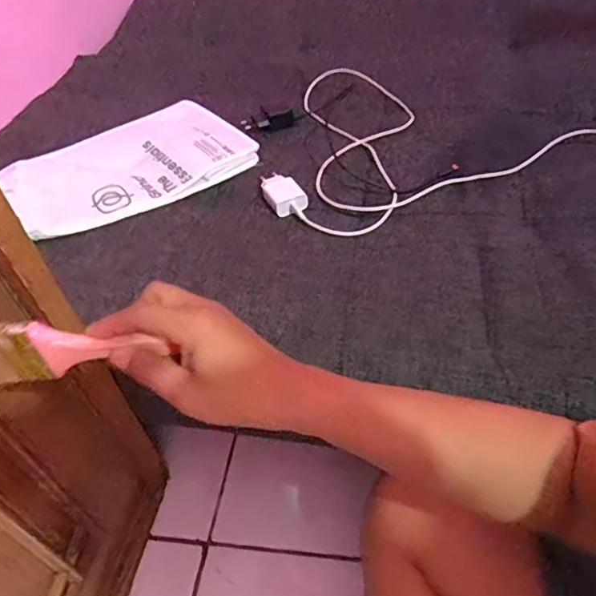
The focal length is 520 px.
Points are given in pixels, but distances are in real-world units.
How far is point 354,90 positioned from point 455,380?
22.04 inches

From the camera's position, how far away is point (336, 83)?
85.8cm

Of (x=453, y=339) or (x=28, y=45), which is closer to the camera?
(x=453, y=339)

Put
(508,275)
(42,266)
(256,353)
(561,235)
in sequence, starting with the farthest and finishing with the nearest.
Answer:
(561,235), (508,275), (42,266), (256,353)

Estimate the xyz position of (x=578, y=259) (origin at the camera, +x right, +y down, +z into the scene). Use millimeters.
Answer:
(313, -43, 561)

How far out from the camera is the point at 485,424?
1.283ft

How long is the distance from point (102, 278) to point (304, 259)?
0.735 ft

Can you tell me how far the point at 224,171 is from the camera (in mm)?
719

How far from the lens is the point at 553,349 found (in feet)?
1.602

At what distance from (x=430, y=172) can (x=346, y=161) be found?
12.4 centimetres

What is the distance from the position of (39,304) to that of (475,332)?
40.1 cm

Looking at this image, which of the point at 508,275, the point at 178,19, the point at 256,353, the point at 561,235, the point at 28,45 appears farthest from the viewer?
the point at 28,45

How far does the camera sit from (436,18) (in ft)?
2.871

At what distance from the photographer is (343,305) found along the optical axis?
53.5 cm

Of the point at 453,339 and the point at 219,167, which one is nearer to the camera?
the point at 453,339

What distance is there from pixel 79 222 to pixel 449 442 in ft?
1.647

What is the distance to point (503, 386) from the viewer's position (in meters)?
0.479

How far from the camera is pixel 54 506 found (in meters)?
0.526

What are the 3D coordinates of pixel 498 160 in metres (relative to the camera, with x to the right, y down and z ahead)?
(0.393, -0.270, 0.982)

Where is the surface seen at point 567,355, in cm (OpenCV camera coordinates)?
(25.6, 5.4, 48.4)

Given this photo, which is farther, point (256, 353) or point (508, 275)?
point (508, 275)

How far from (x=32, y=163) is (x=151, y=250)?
22.4 cm

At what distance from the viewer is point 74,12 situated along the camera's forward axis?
4.446 ft
